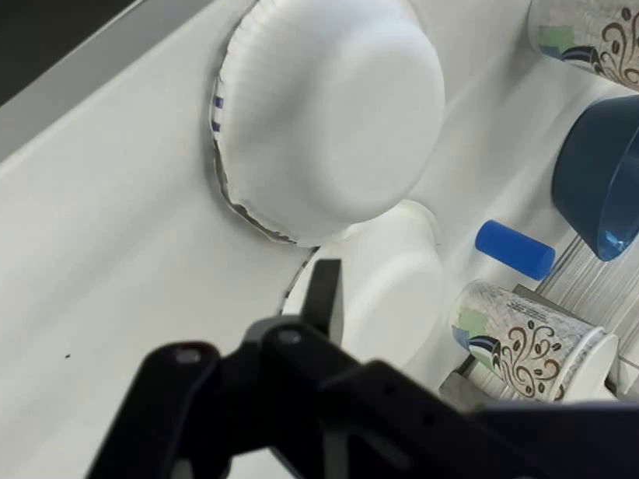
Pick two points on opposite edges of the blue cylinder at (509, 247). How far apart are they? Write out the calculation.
Actual size ≈ 6.7 cm
Edge pixels: (478, 233), (551, 267)
Apparent size = sqrt((551 - 478)^2 + (267 - 233)^2) = 81 px
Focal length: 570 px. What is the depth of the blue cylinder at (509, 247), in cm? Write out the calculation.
Depth = focal length * actual size / apparent size = 570 * 6.7 / 81 = 47.1 cm
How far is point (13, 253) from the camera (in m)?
0.22
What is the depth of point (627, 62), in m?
0.38
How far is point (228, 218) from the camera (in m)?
0.28
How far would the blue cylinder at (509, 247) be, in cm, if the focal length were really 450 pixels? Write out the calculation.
Depth = focal length * actual size / apparent size = 450 * 6.7 / 81 = 37.2 cm
